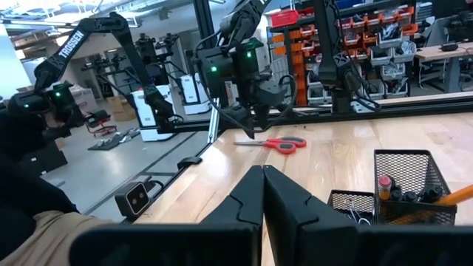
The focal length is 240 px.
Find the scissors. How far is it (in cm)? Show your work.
Location: (284, 144)
Edges: (241, 145), (306, 145)
Size in pixels = 306 − 241 = 65 px
Real size ≈ 16.3 cm
Depth = focal length × real size ÷ size in pixels = 240 × 16.3 ÷ 65 = 60.2 cm
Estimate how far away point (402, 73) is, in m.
1.678
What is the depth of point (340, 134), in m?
0.562
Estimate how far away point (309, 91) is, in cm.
211.0
